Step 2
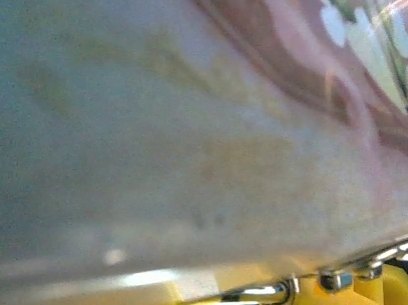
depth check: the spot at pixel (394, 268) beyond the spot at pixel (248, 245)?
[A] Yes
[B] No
A
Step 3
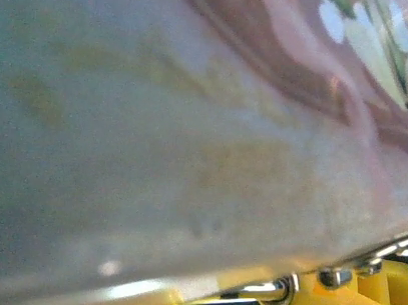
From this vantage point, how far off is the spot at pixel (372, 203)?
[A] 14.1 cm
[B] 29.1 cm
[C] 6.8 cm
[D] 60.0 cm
C
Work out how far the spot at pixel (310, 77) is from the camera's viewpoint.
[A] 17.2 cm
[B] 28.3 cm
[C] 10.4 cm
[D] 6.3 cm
D
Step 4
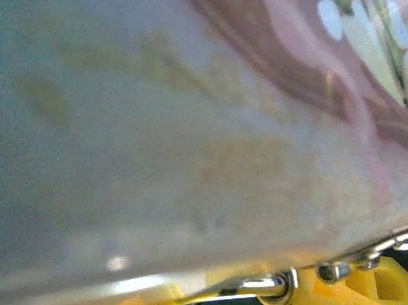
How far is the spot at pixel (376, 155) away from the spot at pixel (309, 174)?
2.1 cm
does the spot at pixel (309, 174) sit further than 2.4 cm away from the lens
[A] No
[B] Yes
B
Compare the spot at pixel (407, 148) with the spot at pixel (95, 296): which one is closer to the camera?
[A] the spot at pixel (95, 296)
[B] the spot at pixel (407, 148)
A
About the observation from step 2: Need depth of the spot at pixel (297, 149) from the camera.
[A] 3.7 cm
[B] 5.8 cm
B
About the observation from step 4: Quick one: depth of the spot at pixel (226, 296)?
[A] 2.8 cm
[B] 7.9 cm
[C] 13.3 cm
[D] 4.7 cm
B
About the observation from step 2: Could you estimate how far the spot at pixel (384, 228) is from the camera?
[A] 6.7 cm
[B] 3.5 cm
A
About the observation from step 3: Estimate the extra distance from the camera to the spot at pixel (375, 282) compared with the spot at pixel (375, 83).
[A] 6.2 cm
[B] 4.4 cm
B
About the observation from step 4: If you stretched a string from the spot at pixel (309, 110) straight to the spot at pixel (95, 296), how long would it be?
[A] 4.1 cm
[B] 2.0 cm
A
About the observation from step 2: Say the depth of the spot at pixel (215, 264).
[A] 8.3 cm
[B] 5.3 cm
B
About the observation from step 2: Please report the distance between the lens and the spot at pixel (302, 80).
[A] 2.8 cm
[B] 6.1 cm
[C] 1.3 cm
B
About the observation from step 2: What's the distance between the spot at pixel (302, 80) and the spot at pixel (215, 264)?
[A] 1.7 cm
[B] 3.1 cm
B
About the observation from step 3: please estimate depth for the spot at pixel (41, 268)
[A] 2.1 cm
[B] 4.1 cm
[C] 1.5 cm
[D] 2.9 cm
B
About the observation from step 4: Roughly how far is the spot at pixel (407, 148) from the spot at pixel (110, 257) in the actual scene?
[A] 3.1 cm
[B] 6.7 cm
B
